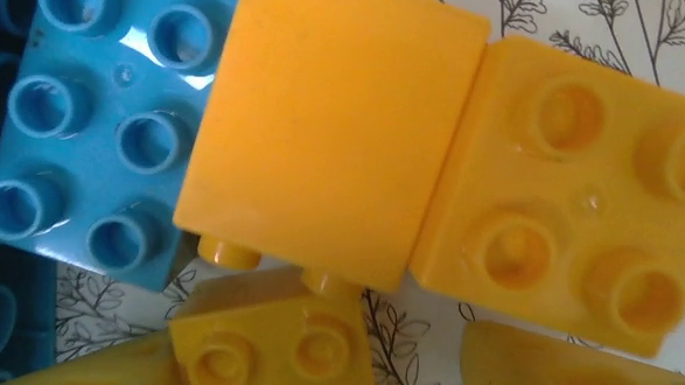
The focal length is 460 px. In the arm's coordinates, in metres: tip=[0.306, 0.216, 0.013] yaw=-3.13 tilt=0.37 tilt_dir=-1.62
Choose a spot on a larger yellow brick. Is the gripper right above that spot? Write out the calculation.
Larger yellow brick: pixel (337, 126)
Spot straight below the gripper: (334, 345)
Gap right in the image ≈ 0.000 m
Gap up in the image ≈ 0.044 m
Image right, in the arm's axes = (cos(yaw), sin(yaw)) = (cos(-3.13), sin(-3.13)) = (-1.000, -0.012)
Image up, in the arm's axes = (-sin(yaw), cos(yaw)) = (0.012, -1.000)
Move = gap right × image right + gap up × image up = 0.000 × (-1.000, -0.012) + 0.044 × (0.012, -1.000) = (0.001, -0.044) m
New position = tip + move = (0.306, 0.216) + (0.001, -0.044) = (0.307, 0.172) m
Distance to move = √(0.001² + (-0.044)²) = 0.044 m
Lined up (within 0.02 m)? 0.044 ≥ 0.02, so no
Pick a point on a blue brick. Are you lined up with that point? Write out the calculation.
Blue brick: pixel (105, 92)
Spot straight below the gripper: (334, 345)
Gap right in the image ≈ -0.034 m
Gap up in the image ≈ 0.050 m
Image right, in the arm's axes = (cos(yaw), sin(yaw)) = (cos(-3.13), sin(-3.13)) = (-1.000, -0.012)
Image up, in the arm's axes = (-sin(yaw), cos(yaw)) = (0.012, -1.000)
Move = gap right × image right + gap up × image up = -0.034 × (-1.000, -0.012) + 0.050 × (0.012, -1.000) = (0.035, -0.050) m
New position = tip + move = (0.306, 0.216) + (0.035, -0.050) = (0.341, 0.166) m
Distance to move = √(0.035² + (-0.050)²) = 0.061 m
Lined up (within 0.02 m)? 0.061 ≥ 0.02, so no
